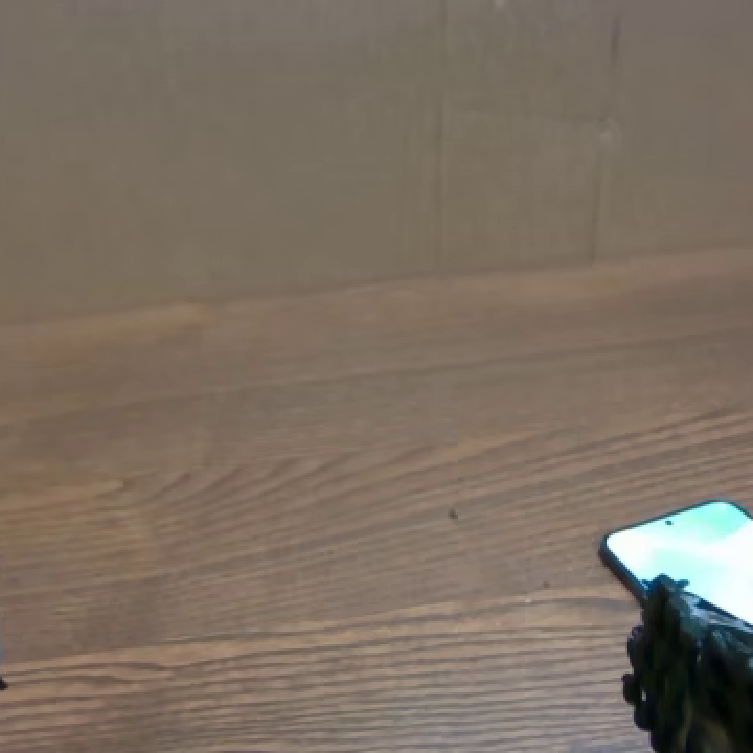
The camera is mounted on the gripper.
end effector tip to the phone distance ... 0.28 metres
